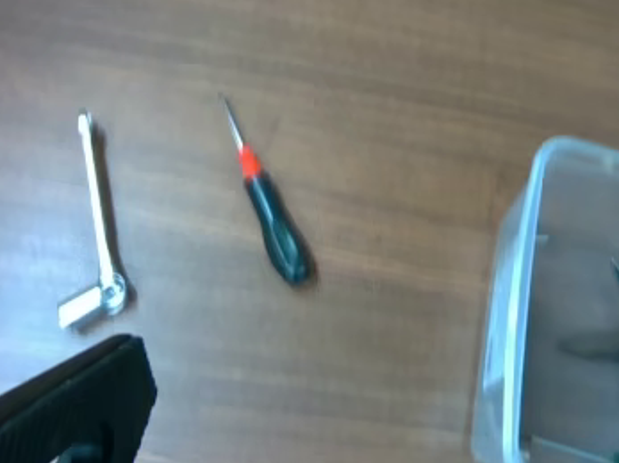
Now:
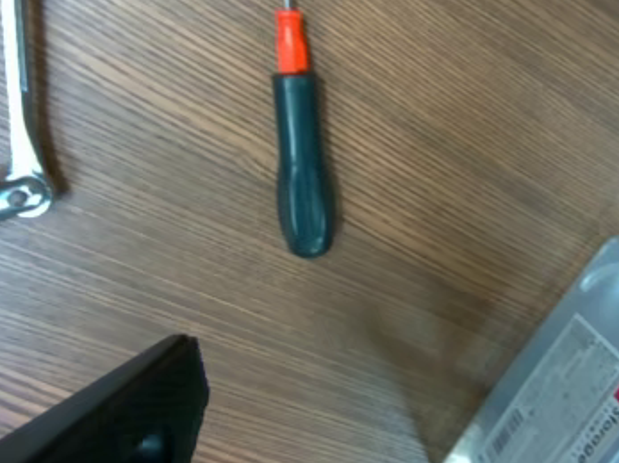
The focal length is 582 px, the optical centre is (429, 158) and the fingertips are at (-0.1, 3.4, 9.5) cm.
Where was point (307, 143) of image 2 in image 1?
[273, 207]
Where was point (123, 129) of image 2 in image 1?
[165, 244]
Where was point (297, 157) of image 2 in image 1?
[269, 211]
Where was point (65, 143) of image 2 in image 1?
[130, 262]
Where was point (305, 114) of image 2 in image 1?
[269, 194]
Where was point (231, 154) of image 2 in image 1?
[233, 241]
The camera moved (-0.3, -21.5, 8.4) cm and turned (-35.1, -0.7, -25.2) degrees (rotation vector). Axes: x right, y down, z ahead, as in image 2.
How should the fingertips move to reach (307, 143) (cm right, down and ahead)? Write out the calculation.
In image 1: (273, 207)
Lens distortion: small
Without the rotation = (273, 207) rotated by (35.1, 0.7, 25.2) degrees = (334, -260)
Shift in y = -260 − 143 = -403 px
Pixels from centre = -260 − 158 = -418 px
Depth = (focal length × move down − pixels from centre × move ahead) / shift = (582 × (-21.5) − (-418) × 8.4) / (-403) = (-12513 − (-3511.2)) / (-403) = -9001.8 / (-403) = 22.3 cm
Right of the camera = (x − centre x) × depth / focal length = (307 − 429) × 22.3 / 582 = -4.7 cm
Down from the camera = (y − centre y) × depth / focal length = (143 − 158) × 22.3 / 582 = -0.6 cm
Offset = (right, down, depth) − fingertips = (-4.7, -0.6, 22.3) − (-0.1, 3.4, 9.5) = (-4.6, -4.0, 12.8) cm
Between the fingers? no
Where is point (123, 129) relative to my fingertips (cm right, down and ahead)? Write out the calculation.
In image 1: (165, 244)
Lens distortion: small
Without the rotation = (165, 244) rotated by (35.1, 0.7, 25.2) degrees = (203, -272)
Shift in y = -272 − 129 = -401 px
Pixels from centre = -272 − 158 = -430 px
Depth = (focal length × move down − pixels from centre × move ahead) / shift = (582 × (-21.5) − (-430) × 8.4) / (-401) = (-12513 − (-3612)) / (-401) = -8901 / (-401) = 22.2 cm
Right of the camera = (x − centre x) × depth / focal length = (123 − 429) × 22.2 / 582 = -11.7 cm
Down from the camera = (y − centre y) × depth / focal length = (129 − 158) × 22.2 / 582 = -1.1 cm
Offset = (right, down, depth) − fingertips = (-11.7, -1.1, 22.2) − (-0.1, 3.4, 9.5) = (-11.6, -4.5, 12.7) cm
Between the fingers? no
